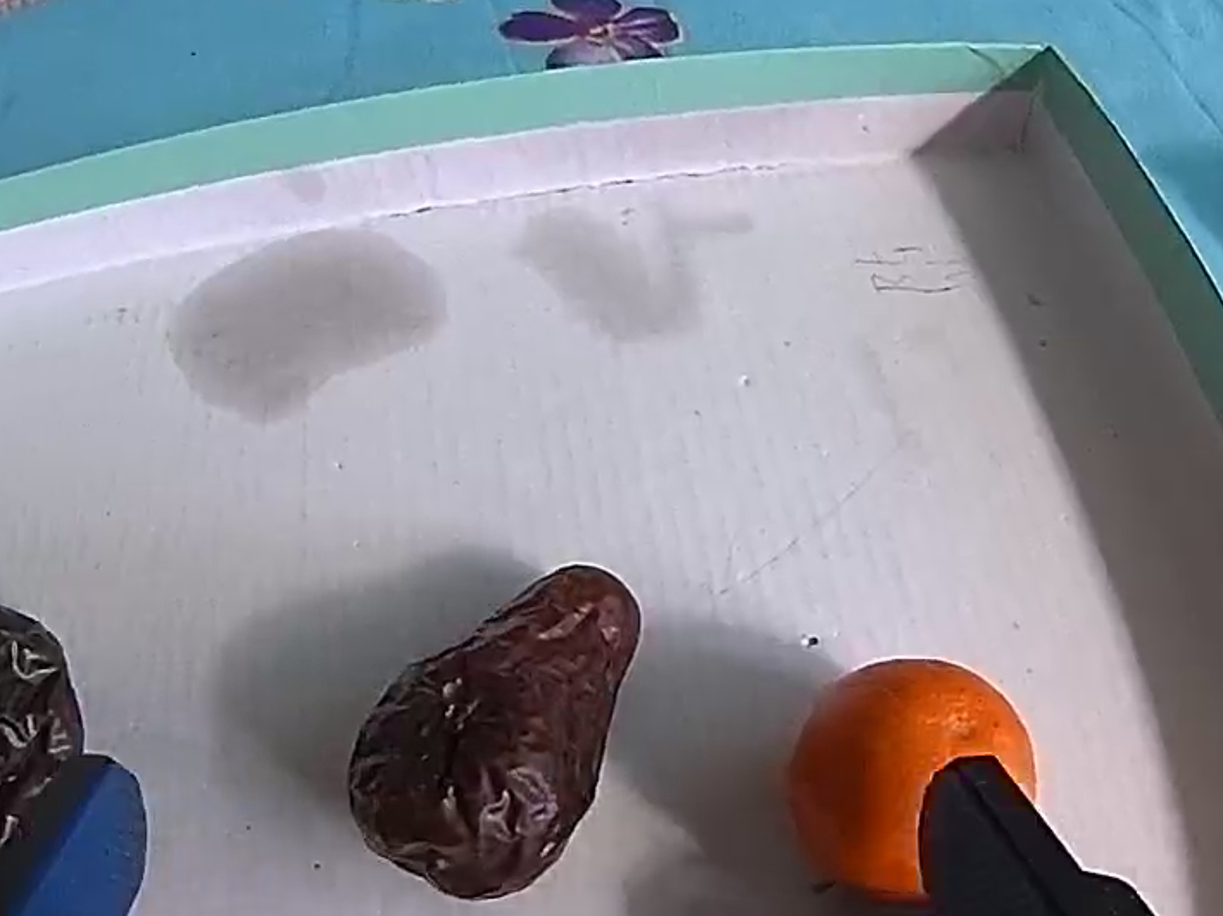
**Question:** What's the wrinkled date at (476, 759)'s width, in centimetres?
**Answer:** approx. 3.0 centimetres

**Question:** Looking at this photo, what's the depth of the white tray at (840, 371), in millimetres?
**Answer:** approx. 201 millimetres

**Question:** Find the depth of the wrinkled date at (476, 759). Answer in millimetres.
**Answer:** approx. 136 millimetres

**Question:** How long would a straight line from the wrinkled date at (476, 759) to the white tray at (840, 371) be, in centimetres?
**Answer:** approx. 11.1 centimetres

